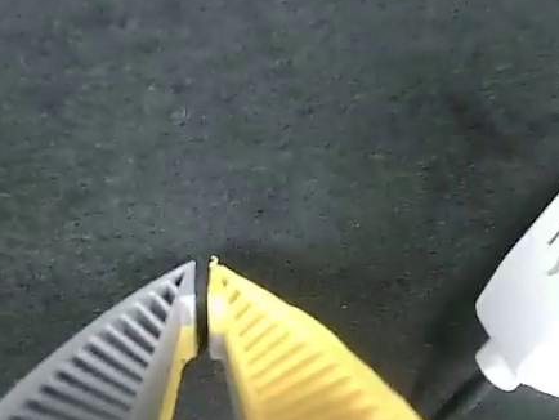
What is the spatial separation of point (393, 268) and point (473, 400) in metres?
0.05

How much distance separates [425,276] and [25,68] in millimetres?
105

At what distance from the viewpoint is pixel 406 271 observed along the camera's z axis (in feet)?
0.49

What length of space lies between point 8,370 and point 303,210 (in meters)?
0.09

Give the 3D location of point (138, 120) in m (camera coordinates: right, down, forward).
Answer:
(-0.031, -0.020, 0.127)

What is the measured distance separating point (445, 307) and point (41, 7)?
118 mm

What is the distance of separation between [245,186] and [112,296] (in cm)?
4.5

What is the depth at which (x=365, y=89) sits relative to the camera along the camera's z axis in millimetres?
127

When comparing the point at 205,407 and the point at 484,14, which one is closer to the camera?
the point at 484,14

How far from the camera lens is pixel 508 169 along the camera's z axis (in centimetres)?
13.8

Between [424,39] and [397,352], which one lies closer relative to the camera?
[424,39]

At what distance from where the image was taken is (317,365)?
0.328 ft

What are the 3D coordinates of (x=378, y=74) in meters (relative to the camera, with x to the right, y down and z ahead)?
(0.021, -0.029, 0.126)

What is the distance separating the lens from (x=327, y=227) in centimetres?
14.2

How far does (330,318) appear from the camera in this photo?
15.4 cm

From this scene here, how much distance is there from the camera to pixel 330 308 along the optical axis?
0.501ft

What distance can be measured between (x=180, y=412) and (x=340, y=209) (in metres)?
0.07

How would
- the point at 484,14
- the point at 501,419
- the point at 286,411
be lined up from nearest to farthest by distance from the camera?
the point at 286,411 → the point at 484,14 → the point at 501,419

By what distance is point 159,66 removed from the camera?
12.1 centimetres

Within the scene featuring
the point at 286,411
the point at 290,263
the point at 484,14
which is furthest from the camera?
the point at 290,263

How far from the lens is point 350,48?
123mm

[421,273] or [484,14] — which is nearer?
[484,14]

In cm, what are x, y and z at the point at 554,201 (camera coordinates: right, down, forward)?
(6.2, -0.2, 13.9)
